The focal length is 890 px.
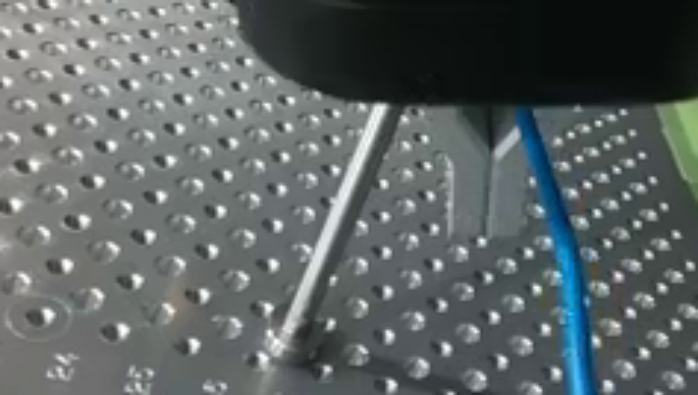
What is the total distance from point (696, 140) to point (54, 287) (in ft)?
1.144

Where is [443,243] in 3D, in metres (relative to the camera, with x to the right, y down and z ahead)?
(0.035, 0.017, 0.335)

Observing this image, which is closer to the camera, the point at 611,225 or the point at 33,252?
the point at 33,252

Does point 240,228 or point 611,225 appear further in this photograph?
point 611,225

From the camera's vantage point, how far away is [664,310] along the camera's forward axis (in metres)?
0.346

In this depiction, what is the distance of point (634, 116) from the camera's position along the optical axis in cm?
47.0

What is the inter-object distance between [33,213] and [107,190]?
0.026m

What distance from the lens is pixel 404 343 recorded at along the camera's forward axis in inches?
11.38

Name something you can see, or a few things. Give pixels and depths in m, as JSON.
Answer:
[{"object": "plain post", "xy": [331, 234], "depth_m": 0.245}]

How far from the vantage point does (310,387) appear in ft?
0.864

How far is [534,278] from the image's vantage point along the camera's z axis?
336mm

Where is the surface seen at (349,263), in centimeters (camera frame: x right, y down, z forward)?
(0.0, 2.3, 31.3)

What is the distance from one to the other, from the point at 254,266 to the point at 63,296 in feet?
0.196

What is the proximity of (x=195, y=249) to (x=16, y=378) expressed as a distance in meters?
0.072

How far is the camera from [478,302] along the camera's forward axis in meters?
0.316

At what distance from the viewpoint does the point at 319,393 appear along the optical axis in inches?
10.36

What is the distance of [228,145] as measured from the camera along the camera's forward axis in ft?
1.122

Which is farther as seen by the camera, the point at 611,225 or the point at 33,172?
the point at 611,225
